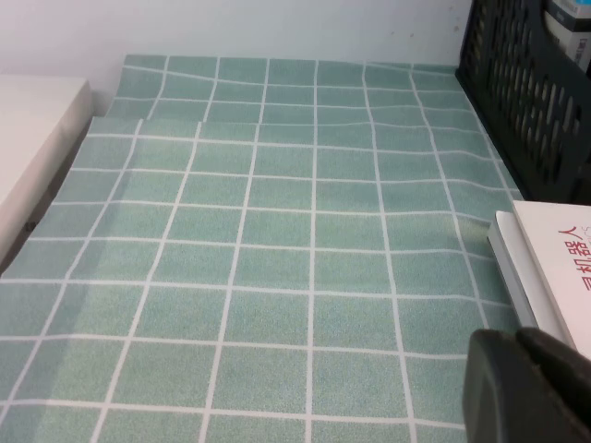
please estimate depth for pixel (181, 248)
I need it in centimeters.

32.3 cm.

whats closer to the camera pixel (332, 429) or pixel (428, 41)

Pixel (332, 429).

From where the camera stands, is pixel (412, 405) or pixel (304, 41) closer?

Pixel (412, 405).

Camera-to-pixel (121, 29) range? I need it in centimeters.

47.7 cm.

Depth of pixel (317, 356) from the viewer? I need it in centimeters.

27.0 cm.

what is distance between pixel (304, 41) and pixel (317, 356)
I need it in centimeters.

31.4 cm.

